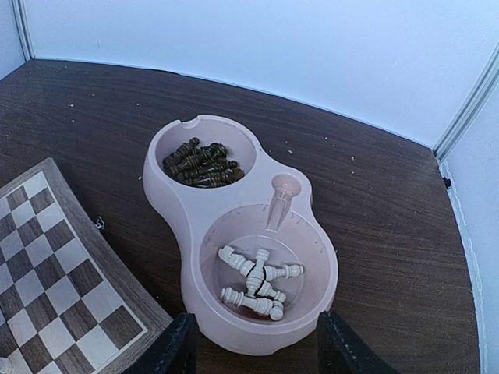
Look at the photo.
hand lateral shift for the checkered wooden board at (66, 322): left: 170 millimeters
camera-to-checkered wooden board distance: 175 millimeters
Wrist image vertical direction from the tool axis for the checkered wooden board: down
